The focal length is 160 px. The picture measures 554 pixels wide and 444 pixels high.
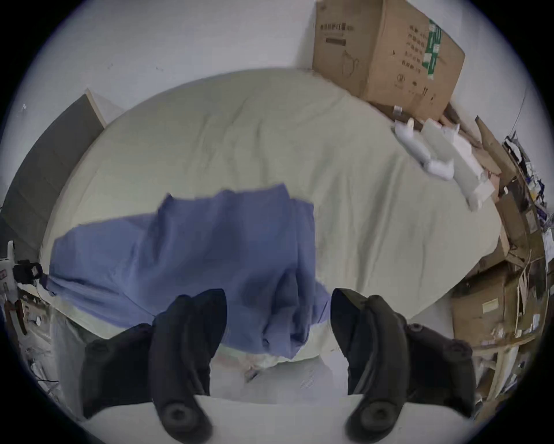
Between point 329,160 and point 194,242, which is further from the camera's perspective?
point 329,160

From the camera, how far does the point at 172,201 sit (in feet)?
0.68

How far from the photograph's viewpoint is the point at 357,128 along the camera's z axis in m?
0.32

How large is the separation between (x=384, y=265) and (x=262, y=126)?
13.03 inches

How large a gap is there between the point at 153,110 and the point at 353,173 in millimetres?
798

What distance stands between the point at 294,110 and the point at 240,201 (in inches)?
12.00

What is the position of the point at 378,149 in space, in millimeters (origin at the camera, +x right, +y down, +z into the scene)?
(217, -156, 285)

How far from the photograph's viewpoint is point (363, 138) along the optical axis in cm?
30.1

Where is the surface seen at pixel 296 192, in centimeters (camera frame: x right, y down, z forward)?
(2.7, -4.1, 22.3)

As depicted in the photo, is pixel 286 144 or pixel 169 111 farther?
pixel 169 111

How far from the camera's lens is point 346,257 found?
180mm

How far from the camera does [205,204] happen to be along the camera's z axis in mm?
202

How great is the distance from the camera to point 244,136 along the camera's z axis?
28.7cm

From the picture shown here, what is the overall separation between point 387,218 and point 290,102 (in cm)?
38.7

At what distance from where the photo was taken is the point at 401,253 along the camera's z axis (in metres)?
0.18

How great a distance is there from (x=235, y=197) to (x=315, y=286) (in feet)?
0.48

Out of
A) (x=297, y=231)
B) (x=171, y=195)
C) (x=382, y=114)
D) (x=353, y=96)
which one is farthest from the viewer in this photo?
(x=353, y=96)

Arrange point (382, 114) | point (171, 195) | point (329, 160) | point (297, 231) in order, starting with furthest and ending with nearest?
point (382, 114)
point (329, 160)
point (171, 195)
point (297, 231)

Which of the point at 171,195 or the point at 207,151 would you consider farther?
the point at 207,151

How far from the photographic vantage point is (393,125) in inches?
14.21

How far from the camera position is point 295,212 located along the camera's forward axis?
7.66 inches

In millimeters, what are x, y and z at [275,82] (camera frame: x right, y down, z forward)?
(-6, -541, 485)

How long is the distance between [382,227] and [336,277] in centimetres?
10.0
